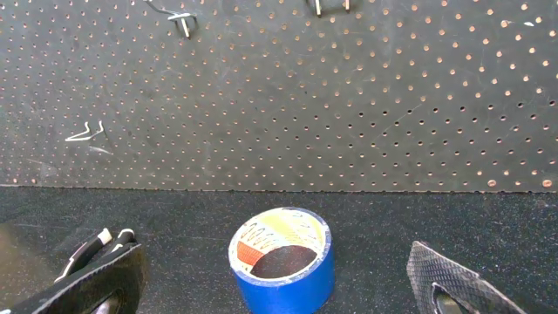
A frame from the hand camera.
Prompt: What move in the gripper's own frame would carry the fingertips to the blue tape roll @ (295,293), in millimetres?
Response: 12 millimeters right / 122 millimeters down / 72 millimeters forward

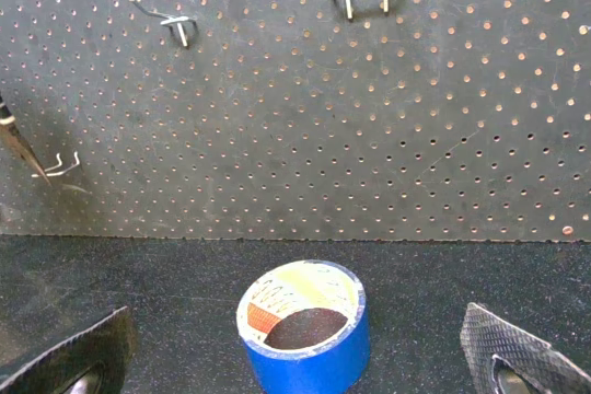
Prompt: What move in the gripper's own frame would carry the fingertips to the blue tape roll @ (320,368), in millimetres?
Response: 12 millimeters right / 122 millimeters down / 72 millimeters forward

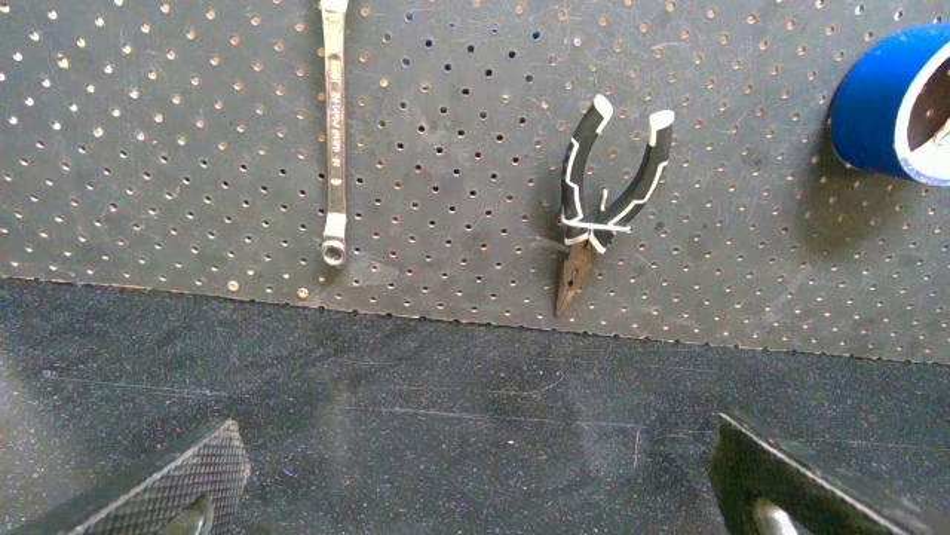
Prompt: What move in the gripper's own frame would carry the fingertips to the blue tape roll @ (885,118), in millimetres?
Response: 232 millimeters right / 28 millimeters up / 236 millimeters forward

